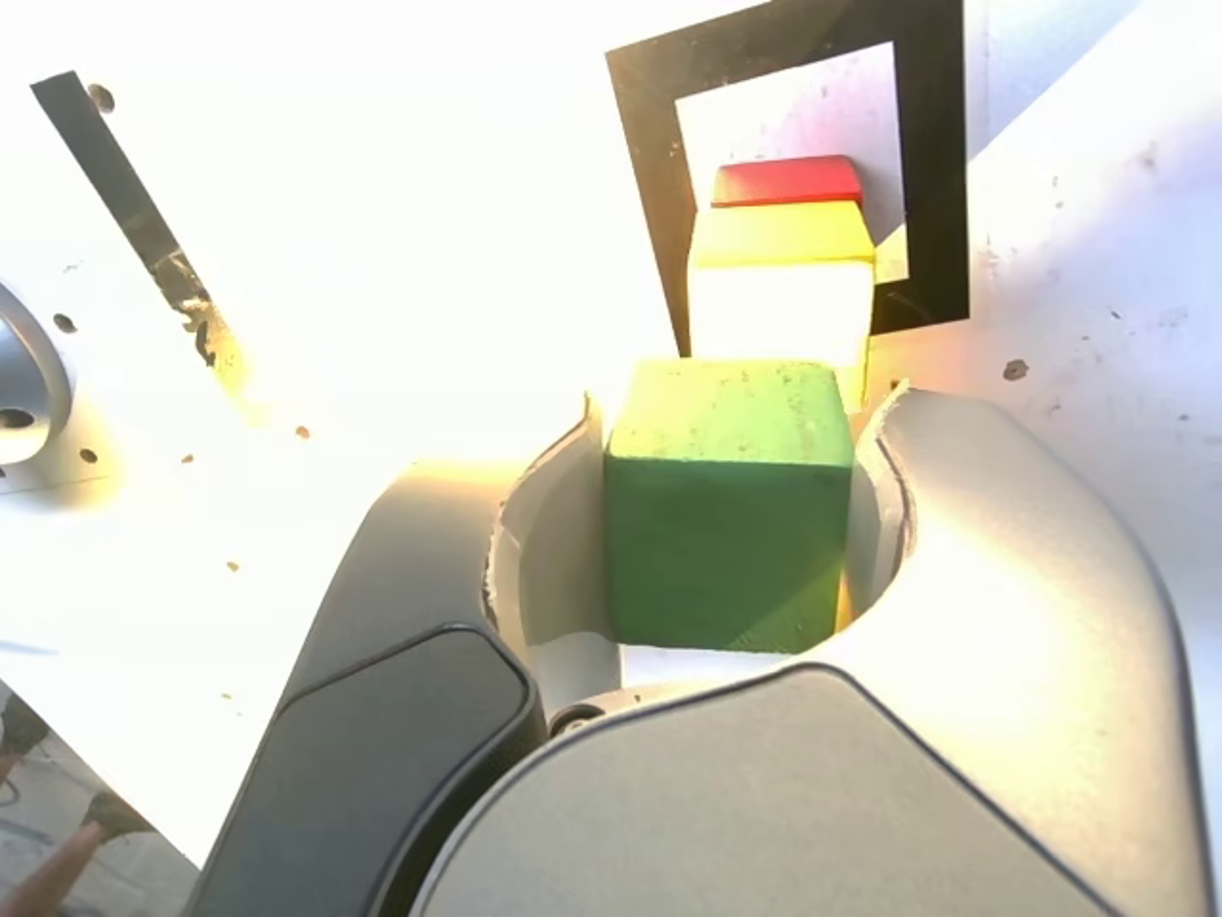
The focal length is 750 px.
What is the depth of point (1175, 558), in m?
0.29
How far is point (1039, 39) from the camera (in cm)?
19.9
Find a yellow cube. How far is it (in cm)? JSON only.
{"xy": [785, 289], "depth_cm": 15.9}
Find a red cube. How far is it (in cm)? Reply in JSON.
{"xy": [785, 180], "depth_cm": 20.4}
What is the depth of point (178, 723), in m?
0.46
